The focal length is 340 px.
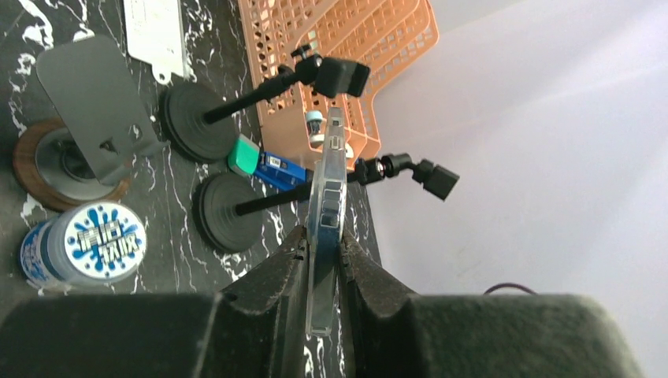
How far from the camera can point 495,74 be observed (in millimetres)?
796

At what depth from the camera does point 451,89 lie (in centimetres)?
84.4

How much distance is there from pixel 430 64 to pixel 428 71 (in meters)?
0.019

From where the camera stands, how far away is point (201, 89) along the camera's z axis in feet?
1.497

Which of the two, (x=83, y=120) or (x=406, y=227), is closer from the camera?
(x=83, y=120)

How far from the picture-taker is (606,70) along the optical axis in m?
0.692

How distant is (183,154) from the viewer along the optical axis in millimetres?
425

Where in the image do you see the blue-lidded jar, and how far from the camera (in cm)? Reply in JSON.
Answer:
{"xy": [87, 239], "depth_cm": 24.7}

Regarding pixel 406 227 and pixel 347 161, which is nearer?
pixel 347 161

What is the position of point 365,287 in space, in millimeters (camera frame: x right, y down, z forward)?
(9, 23, 81)

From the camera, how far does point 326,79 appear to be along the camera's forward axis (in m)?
0.325

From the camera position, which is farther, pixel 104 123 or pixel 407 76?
pixel 407 76

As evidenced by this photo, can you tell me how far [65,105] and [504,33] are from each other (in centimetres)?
87.4

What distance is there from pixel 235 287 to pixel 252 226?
1.329ft

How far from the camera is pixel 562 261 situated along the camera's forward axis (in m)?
0.715

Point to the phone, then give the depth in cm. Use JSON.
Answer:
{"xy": [327, 184], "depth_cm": 12.5}

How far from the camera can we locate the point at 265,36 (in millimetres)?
586

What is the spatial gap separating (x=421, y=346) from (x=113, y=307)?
0.097 feet

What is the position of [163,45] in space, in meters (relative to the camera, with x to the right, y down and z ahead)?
(-0.211, -0.188, 0.432)
